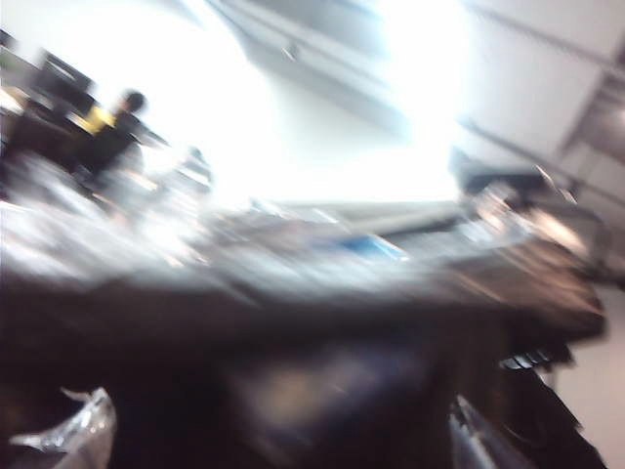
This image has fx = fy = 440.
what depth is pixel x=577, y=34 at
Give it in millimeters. About 2317 millimeters.
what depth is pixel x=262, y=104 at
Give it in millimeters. About 5583 millimeters.
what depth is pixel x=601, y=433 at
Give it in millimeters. About 3645 millimeters.
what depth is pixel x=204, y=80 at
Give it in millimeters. About 5731 millimeters.
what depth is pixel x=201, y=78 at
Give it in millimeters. About 5725 millimeters.
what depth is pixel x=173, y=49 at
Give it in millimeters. About 5539 millimeters.
